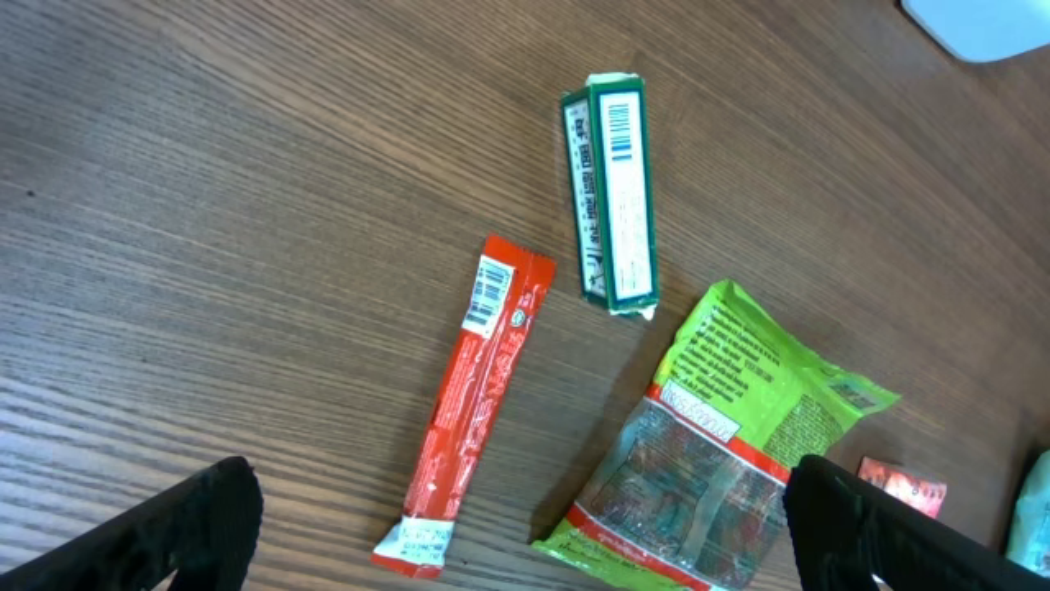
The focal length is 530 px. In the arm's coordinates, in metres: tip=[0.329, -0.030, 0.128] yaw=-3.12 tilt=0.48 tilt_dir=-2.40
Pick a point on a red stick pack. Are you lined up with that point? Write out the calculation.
Red stick pack: at (515, 271)
Spot straight below the gripper: (403, 328)
Gap right in the image: about 0.050 m
Gap up in the image: about 0.024 m
Image right, in the arm's axes = (cos(yaw), sin(yaw)) = (cos(-3.12), sin(-3.12)) = (-1.000, -0.022)
Image up, in the arm's axes = (-sin(yaw), cos(yaw)) = (0.022, -1.000)
Move = gap right * image right + gap up * image up = 0.050 * (-1.000, -0.022) + 0.024 * (0.022, -1.000) = (-0.049, -0.025) m
Target = tip + move = (0.329, -0.030) + (-0.049, -0.025) = (0.280, -0.055) m
Distance to move = sqrt((-0.049)^2 + (-0.025)^2) = 0.055 m
Lined up (within 0.02 m)? 0.055 >= 0.02, so no
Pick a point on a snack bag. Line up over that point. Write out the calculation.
Snack bag: at (673, 524)
Spot straight below the gripper: (403, 328)
Gap right in the image: about 0.131 m
Gap up in the image: about -0.107 m
Image right, in the arm's axes = (cos(yaw), sin(yaw)) = (cos(-3.12), sin(-3.12)) = (-1.000, -0.022)
Image up, in the arm's axes = (-sin(yaw), cos(yaw)) = (0.022, -1.000)
Move = gap right * image right + gap up * image up = 0.131 * (-1.000, -0.022) + (-0.107) * (0.022, -1.000) = (-0.133, 0.104) m
Target = tip + move = (0.329, -0.030) + (-0.133, 0.104) = (0.196, 0.074) m
Distance to move = sqrt((-0.133)^2 + 0.104^2) = 0.169 m
Lined up before moving (within 0.02 m)? 0.169 >= 0.02, so no
